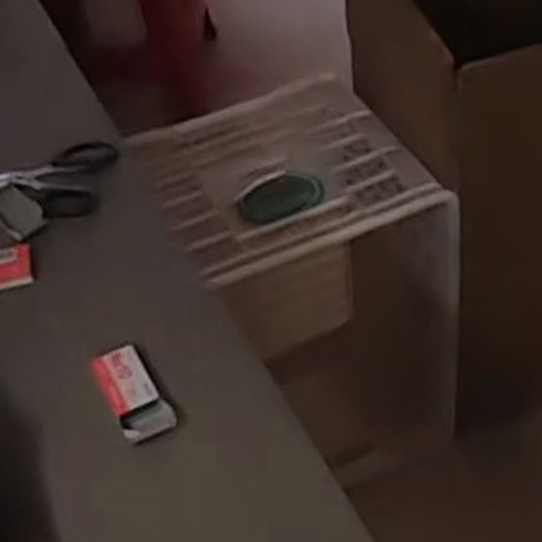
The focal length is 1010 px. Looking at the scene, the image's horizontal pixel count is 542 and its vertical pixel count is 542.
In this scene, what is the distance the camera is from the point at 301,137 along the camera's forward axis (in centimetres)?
121.5

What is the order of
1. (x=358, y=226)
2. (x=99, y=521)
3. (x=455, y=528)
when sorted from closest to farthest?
(x=99, y=521) < (x=358, y=226) < (x=455, y=528)

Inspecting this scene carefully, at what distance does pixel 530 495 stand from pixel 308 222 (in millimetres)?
618

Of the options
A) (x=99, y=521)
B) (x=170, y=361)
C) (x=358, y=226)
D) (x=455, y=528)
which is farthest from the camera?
(x=455, y=528)

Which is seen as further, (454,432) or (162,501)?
(454,432)

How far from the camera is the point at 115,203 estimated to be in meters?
0.81

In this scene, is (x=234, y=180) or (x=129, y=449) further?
(x=234, y=180)

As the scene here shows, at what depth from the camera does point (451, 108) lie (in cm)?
102.2

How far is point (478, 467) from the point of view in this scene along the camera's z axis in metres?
1.45

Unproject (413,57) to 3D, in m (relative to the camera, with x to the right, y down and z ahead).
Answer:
(0.164, -0.246, 1.152)

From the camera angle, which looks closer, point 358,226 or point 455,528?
point 358,226

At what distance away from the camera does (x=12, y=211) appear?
31.59 inches

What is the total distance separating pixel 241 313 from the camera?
1487 mm

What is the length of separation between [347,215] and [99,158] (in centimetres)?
38.2

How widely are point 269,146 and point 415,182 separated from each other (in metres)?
0.19

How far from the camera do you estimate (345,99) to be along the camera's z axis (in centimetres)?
126.4

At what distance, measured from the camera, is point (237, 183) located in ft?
3.89

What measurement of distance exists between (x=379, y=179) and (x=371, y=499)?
51.5 cm

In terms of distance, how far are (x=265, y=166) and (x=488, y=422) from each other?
1.696ft

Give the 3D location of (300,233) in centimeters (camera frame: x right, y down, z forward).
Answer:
(3.3, -4.1, 110.0)

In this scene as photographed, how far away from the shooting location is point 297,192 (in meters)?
1.19

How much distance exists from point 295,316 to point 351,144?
0.38 m

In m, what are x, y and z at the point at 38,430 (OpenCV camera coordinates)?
(-0.142, 0.098, 0.626)
